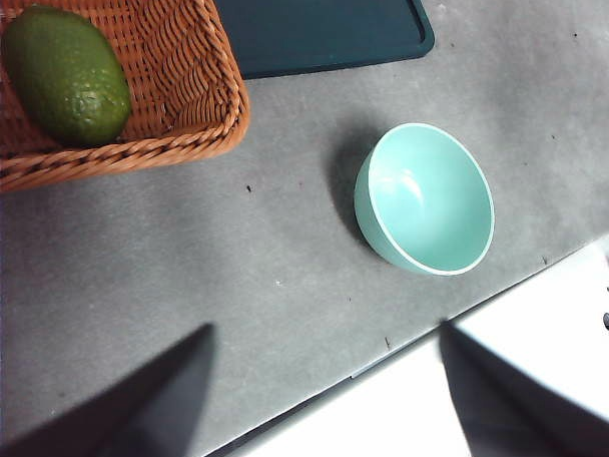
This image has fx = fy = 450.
(1) Does the wicker basket @ 163,30 lie on the left-hand or right-hand side of the gripper?
A) right
B) left
Solution: B)
(2) Does the bowl @ 424,205 lie on the left-hand or right-hand side of the gripper?
A) right
B) left
Solution: A)
(3) Does the avocado @ 65,72 lie on the left-hand or right-hand side of the gripper?
A) left
B) right
Solution: A)
(4) What forward advance puts the fingertips level with the bowl @ 424,205?
A) 638 mm
B) 420 mm
C) 276 mm
Solution: C)
(5) if the hand moves 270 mm straight ahead, does it still fall short of the avocado @ 65,72
A) No
B) Yes
Solution: A)
